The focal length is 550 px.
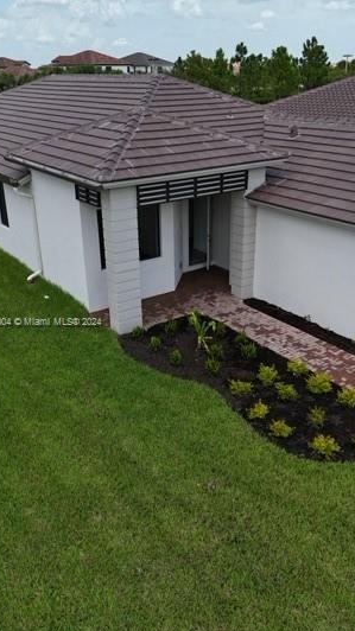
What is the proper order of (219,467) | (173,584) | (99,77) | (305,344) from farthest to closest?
(99,77) > (305,344) > (219,467) > (173,584)

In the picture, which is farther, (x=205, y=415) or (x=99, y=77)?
(x=99, y=77)

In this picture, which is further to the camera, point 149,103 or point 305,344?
point 149,103

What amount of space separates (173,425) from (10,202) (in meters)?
8.99

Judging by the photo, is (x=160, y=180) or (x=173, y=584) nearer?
(x=173, y=584)

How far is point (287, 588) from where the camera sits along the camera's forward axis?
223 inches

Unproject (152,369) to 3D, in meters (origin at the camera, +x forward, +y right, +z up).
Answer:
(9.68, -0.44, -0.95)

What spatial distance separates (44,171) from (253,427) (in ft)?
22.5

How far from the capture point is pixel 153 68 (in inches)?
626

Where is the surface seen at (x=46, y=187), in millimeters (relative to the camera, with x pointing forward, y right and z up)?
(12156, -2857, 2791)

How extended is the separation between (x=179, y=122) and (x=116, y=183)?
121 inches

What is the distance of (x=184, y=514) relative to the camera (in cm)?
661

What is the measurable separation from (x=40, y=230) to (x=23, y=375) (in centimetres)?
459

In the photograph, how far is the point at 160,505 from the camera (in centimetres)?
674

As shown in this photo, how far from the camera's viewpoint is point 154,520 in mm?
6540

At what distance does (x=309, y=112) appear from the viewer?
20678 mm

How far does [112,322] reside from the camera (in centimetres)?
1107

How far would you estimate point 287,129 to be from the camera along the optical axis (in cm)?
1429

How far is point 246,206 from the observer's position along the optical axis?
38.7 feet

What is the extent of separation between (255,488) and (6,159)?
10.1m

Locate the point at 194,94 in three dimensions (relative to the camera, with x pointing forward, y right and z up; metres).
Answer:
(13.53, 0.40, 5.38)

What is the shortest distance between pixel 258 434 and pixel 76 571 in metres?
3.21

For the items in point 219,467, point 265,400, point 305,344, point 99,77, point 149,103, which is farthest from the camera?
point 99,77
